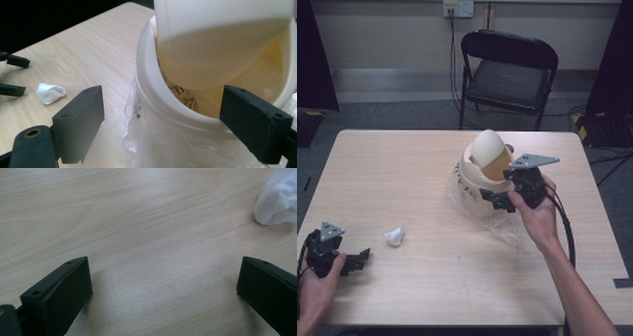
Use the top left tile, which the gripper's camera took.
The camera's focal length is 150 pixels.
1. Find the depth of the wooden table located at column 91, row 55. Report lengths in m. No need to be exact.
0.39 m
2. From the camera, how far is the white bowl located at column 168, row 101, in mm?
106 mm
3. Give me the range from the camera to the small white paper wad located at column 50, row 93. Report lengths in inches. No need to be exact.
11 in
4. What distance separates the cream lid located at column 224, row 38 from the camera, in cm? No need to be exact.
10 cm
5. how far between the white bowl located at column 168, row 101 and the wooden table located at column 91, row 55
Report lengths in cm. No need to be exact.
33 cm
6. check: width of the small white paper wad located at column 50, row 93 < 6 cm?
yes
